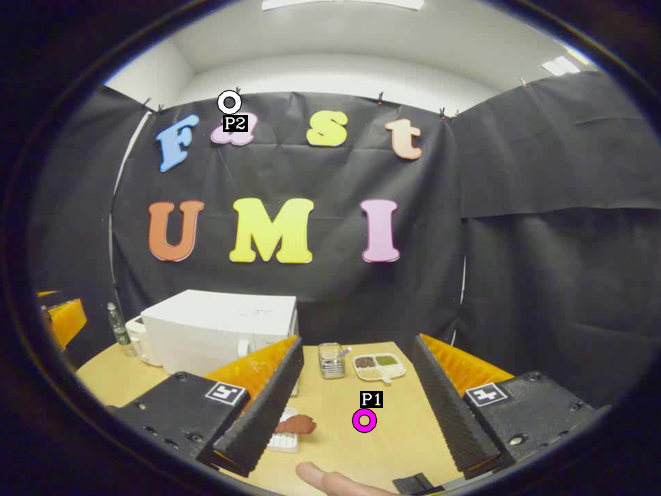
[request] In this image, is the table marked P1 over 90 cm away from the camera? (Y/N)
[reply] N
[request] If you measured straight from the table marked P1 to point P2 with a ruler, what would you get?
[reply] roughly 160.8 cm
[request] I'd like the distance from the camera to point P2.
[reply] roughly 88.0 cm
